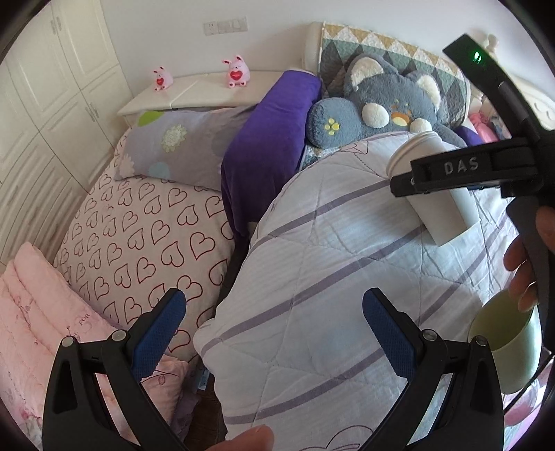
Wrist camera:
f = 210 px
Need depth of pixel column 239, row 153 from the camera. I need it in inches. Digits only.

17.8

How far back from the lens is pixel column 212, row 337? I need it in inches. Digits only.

6.3

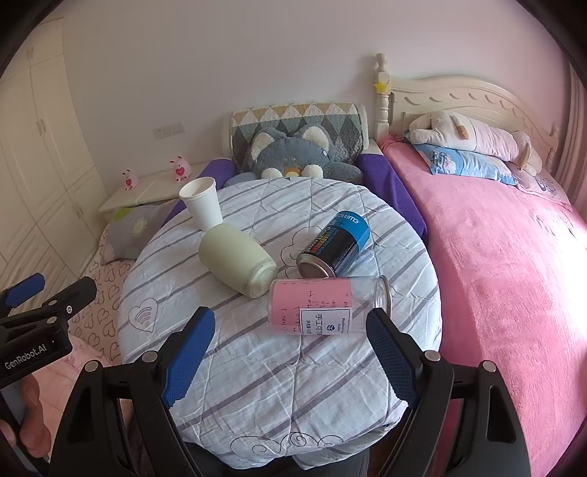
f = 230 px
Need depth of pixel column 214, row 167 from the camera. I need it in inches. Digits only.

40.6

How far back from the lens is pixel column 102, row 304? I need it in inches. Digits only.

33.8

